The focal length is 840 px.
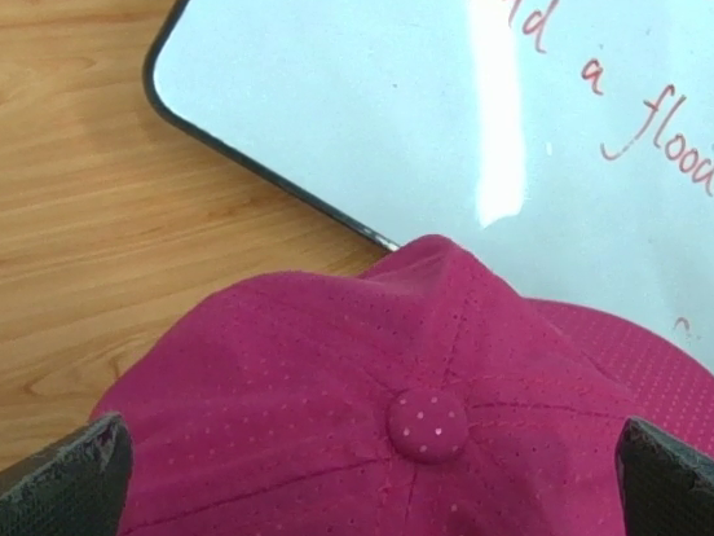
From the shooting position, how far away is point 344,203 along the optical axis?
17.83 inches

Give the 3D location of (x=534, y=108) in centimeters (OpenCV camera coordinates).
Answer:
(10.1, -8.9, 48.1)

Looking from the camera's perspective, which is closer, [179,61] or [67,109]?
[179,61]

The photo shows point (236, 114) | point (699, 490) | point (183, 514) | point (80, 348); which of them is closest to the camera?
point (699, 490)

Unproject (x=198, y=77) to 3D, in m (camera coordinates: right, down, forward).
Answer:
(-0.079, -0.095, 0.430)

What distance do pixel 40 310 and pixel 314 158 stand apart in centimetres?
15.7

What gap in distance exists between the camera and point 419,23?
460mm

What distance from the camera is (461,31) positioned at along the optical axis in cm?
46.7

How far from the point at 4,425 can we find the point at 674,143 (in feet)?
1.315

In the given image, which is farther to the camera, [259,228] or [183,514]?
[259,228]

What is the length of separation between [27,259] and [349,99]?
0.183 meters

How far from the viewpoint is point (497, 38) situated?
1.552 feet

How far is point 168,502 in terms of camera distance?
0.521 feet

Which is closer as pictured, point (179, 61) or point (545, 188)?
point (179, 61)

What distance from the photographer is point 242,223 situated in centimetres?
47.8

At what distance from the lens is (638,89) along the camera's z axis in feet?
1.636

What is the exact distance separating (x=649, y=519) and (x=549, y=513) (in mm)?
38

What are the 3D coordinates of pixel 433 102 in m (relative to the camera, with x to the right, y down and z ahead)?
(0.042, -0.089, 0.465)

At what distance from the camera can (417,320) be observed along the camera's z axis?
185 millimetres

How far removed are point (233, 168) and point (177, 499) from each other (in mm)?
353

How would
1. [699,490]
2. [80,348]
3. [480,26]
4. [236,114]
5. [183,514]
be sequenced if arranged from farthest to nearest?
[480,26] → [236,114] → [80,348] → [183,514] → [699,490]

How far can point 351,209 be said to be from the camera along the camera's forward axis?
0.454 metres

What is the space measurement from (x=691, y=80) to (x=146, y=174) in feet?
1.064
